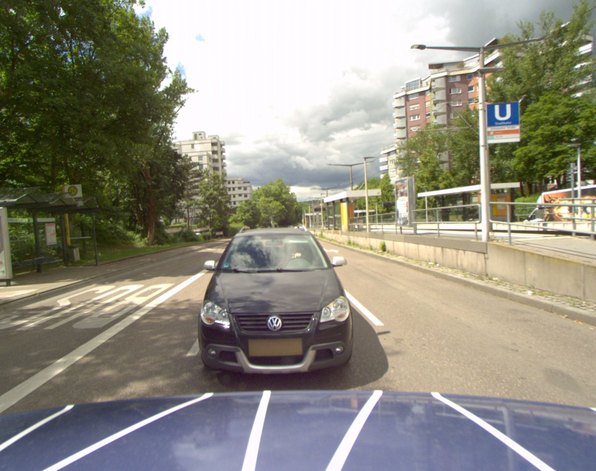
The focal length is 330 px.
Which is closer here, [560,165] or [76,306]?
[76,306]

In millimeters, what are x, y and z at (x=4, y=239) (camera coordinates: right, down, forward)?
(-8172, 117, 8339)

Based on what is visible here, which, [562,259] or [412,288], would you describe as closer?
[562,259]

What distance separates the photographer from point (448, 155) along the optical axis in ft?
256

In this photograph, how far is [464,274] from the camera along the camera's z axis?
29.2ft

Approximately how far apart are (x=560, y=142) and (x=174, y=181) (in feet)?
135

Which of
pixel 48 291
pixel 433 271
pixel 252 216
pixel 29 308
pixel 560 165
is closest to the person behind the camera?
pixel 29 308

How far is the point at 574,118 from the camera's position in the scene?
1580 inches

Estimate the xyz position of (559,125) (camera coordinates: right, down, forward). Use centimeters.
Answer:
(3047, -1306, 4167)

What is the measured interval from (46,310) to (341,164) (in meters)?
42.4

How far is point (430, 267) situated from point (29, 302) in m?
10.8

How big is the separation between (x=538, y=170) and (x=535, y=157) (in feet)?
28.0

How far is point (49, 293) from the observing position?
308 inches

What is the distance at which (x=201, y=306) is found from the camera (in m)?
3.40

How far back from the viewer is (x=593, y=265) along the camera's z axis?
613 cm

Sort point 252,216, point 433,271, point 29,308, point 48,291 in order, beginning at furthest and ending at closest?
point 252,216 > point 433,271 > point 48,291 > point 29,308

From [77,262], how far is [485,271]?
1475 centimetres

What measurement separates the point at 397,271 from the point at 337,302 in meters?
7.97

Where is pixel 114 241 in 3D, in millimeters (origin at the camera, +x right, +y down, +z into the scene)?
(-14409, 442, 24210)

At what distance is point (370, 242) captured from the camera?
684 inches

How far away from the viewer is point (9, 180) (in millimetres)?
13272

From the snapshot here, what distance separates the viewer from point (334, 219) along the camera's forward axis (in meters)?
28.8

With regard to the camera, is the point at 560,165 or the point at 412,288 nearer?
the point at 412,288
